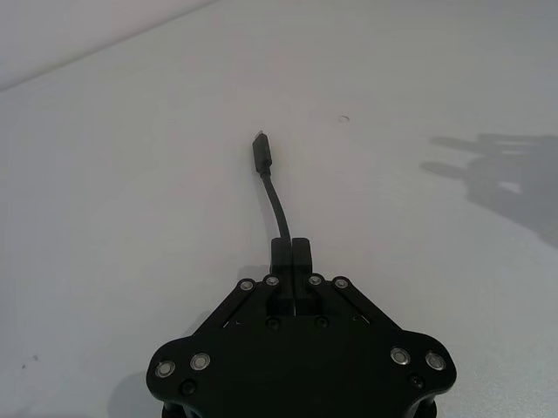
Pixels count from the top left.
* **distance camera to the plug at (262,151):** 23 centimetres
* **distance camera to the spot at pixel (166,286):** 19 centimetres
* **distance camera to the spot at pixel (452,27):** 37 centimetres
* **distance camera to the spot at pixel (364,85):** 30 centimetres
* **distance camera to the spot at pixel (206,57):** 36 centimetres
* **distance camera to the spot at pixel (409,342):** 11 centimetres
